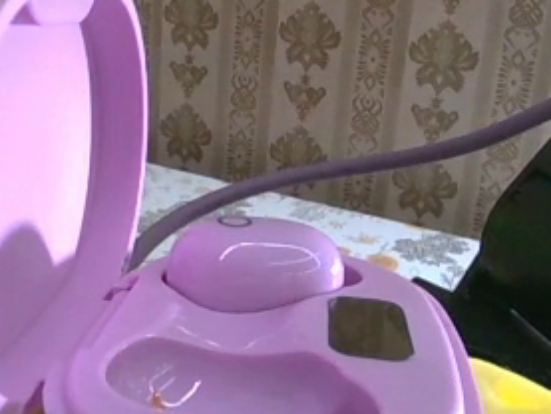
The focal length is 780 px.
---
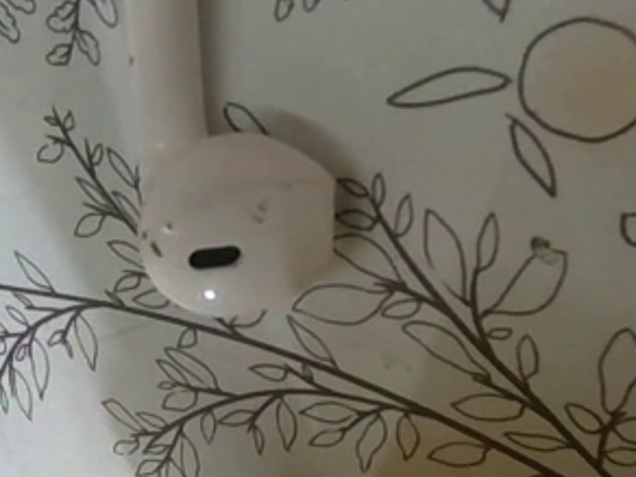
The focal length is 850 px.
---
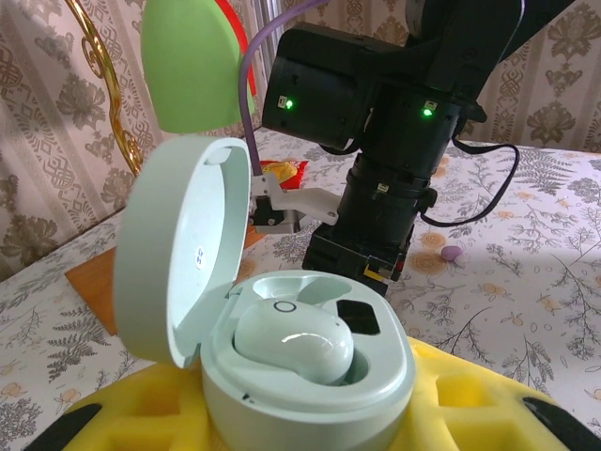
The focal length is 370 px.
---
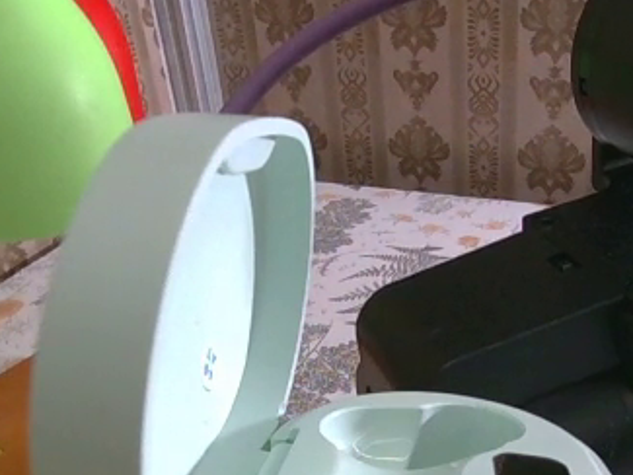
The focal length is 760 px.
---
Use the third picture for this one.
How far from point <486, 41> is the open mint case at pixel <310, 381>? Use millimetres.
191
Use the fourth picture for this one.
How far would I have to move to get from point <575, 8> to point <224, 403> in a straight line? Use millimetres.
668
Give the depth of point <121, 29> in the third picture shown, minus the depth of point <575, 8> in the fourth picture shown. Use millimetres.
-150
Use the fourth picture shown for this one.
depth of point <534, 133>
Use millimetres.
740
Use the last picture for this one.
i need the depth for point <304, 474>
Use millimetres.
77
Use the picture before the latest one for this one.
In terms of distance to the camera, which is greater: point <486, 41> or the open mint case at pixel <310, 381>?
point <486, 41>
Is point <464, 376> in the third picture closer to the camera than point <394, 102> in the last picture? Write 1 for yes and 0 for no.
1
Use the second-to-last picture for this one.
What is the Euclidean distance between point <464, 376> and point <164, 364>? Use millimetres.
56
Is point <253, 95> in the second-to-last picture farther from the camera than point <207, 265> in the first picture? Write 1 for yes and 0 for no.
1
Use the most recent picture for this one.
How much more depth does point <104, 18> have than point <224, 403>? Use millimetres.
311
